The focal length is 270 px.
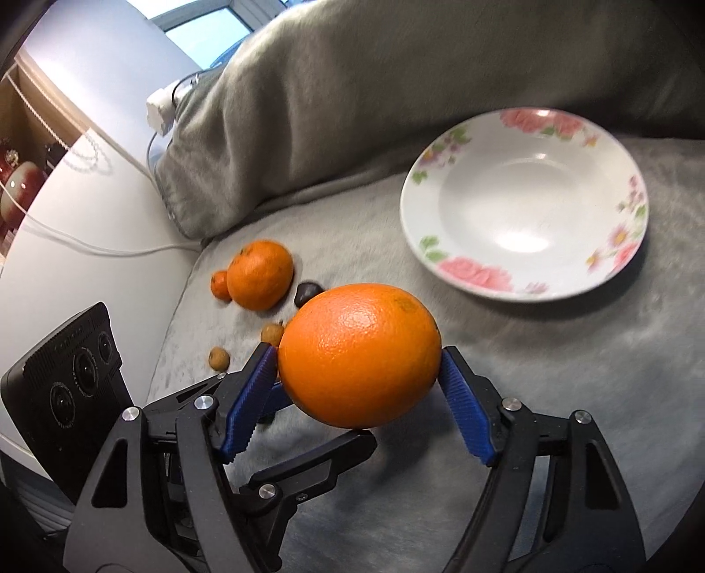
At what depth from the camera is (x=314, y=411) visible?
93mm

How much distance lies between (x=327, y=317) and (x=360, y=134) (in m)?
0.208

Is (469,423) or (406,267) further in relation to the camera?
(406,267)

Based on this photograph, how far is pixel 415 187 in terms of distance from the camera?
198 mm

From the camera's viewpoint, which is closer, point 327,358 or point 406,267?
point 327,358

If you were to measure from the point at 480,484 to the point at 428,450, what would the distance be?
36 mm

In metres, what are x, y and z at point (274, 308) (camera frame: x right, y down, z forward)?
(-0.081, 0.030, 0.265)

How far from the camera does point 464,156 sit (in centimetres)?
19.9

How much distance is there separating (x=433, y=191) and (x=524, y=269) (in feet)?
0.313

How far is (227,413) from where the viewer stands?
0.067m

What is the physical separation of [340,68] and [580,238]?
21.6cm

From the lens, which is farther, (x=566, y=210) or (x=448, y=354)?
(x=566, y=210)

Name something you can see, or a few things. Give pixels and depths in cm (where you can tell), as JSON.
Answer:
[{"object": "large orange", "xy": [359, 357], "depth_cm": 8.7}, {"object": "cable", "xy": [117, 253]}]

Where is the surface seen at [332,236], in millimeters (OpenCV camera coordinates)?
(-23, -43, 269)

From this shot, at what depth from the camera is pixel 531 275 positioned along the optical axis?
125 mm

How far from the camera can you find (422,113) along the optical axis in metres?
0.203

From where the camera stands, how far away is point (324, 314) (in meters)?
0.099

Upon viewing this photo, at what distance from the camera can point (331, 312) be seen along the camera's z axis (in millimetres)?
99
